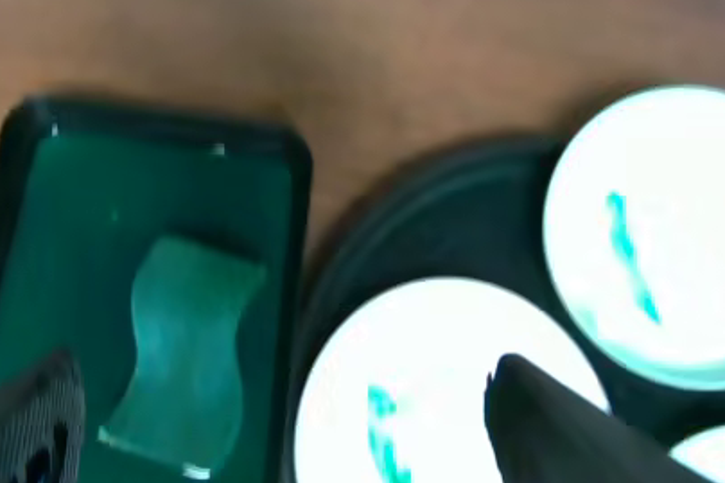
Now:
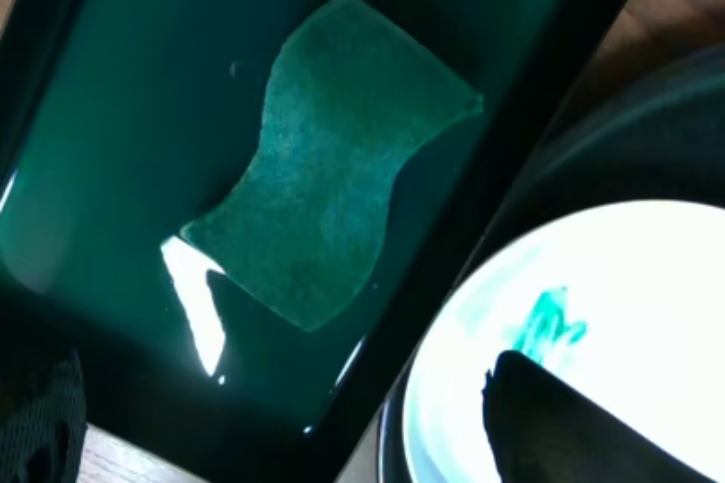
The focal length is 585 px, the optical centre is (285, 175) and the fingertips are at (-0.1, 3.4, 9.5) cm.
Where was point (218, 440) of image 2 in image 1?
out of view
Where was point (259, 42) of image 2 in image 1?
[117, 289]
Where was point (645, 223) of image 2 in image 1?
[401, 308]
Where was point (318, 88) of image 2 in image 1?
[163, 300]
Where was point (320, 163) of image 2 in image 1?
[180, 348]
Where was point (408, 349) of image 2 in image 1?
[280, 442]
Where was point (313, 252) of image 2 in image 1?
[193, 410]
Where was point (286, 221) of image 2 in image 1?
[168, 396]
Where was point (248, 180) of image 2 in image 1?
[135, 377]
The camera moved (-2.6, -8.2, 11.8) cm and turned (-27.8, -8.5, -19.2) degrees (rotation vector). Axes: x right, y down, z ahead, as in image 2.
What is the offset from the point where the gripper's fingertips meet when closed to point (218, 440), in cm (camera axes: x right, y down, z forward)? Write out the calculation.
In image 1: out of view, so can't triangulate
Depth ≈ 26.0 cm
Right of the camera = (x - centre x) * depth / focal length = (218 - 285) * 26.0 / 585 = -3.0 cm
Down from the camera = (y - centre y) * depth / focal length = (440 - 175) * 26.0 / 585 = 11.8 cm
From the fingertips = (right, down, depth) - fingertips = (-3.0, 11.8, 26.0) - (-0.1, 3.4, 9.5) = (-2.9, 8.4, 16.5) cm
Between the fingers? no
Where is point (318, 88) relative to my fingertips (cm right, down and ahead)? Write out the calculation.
In image 1: (163, 300)
Lens distortion: small
Without the rotation = (163, 300) rotated by (27.8, 8.5, 19.2) degrees = (263, -18)
Shift in y = -18 - 88 = -106 px
Pixels from centre = -18 - 175 = -193 px
Depth = (focal length * move down - pixels from centre * move ahead) / shift = (585 * (-8.2) - (-193) * 11.8) / (-106) = (-4797 - (-2277.4)) / (-106) = -2519.6 / (-106) = 23.8 cm
Right of the camera = (x - centre x) * depth / focal length = (318 - 285) * 23.8 / 585 = 1.3 cm
Down from the camera = (y - centre y) * depth / focal length = (88 - 175) * 23.8 / 585 = -3.5 cm
From the fingertips = (right, down, depth) - fingertips = (1.3, -3.5, 23.8) - (-0.1, 3.4, 9.5) = (1.4, -6.9, 14.3) cm
Between the fingers? no
